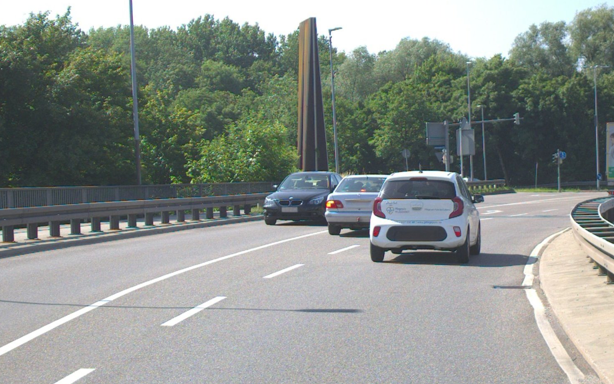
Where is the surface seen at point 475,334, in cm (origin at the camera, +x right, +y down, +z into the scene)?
(159, 134, 1347)

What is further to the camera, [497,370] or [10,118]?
[10,118]

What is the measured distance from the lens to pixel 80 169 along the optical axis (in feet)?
140

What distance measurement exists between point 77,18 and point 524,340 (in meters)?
37.3

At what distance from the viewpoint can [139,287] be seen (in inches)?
722

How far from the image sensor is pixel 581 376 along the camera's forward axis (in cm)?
1068

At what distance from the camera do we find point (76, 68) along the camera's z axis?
4851 centimetres

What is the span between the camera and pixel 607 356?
11395 millimetres

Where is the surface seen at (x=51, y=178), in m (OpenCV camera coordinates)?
(-7.72, -0.41, 42.98)

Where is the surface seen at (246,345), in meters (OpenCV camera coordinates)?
(-0.53, 1.34, 12.51)

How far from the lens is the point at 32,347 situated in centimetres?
1236

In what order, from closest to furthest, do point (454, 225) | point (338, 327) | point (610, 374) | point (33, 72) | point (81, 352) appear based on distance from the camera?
point (610, 374)
point (81, 352)
point (338, 327)
point (454, 225)
point (33, 72)

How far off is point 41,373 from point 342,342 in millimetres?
2974

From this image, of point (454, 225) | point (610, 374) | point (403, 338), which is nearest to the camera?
point (610, 374)

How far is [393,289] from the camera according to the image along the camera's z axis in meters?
18.1

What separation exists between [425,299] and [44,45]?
3216 cm

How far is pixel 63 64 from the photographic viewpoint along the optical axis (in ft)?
158

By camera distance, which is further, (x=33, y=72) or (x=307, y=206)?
(x=33, y=72)

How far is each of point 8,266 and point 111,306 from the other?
23.0 feet

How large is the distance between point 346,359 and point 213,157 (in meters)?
46.2

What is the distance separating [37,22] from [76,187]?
648 cm

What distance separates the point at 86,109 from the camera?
42.9m

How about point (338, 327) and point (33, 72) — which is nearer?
point (338, 327)
